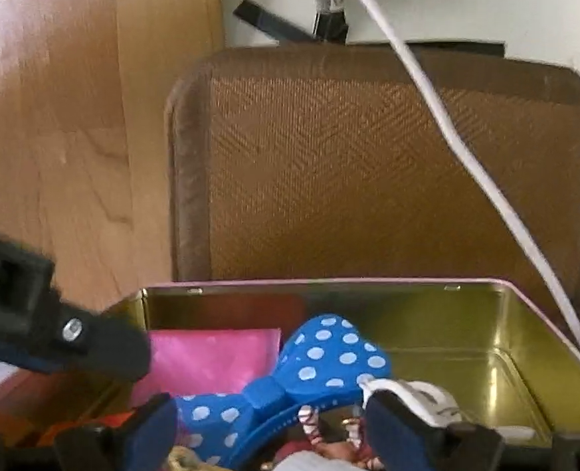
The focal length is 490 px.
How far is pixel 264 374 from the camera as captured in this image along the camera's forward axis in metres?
0.296

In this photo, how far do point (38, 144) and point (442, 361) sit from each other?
0.391 metres

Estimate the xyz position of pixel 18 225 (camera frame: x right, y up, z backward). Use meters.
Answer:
(-0.257, 0.015, -0.418)

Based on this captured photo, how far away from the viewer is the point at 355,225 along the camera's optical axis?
1.253ft

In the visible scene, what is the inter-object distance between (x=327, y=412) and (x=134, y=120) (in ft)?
0.914

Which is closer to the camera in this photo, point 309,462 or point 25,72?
point 309,462

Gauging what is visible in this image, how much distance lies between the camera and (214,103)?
0.369 m

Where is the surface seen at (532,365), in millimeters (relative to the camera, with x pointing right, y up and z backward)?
(165, -84, -297)

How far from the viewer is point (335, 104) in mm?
361

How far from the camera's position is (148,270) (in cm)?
42.3

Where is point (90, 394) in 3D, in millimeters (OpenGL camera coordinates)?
(-135, -105, -300)

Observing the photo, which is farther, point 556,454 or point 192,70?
point 192,70

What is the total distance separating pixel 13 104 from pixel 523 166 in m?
0.438

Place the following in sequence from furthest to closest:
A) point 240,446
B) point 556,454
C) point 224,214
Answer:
point 224,214, point 240,446, point 556,454

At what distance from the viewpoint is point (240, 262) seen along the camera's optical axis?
1.305ft

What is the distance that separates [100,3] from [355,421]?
14.56 inches

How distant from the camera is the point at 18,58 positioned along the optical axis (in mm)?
373

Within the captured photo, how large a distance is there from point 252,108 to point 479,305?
229 mm

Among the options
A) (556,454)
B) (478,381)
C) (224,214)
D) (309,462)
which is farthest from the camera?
(224,214)

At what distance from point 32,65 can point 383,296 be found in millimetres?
358

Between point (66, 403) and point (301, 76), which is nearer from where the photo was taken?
point (66, 403)

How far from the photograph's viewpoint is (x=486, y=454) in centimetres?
7.6

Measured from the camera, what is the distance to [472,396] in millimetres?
336
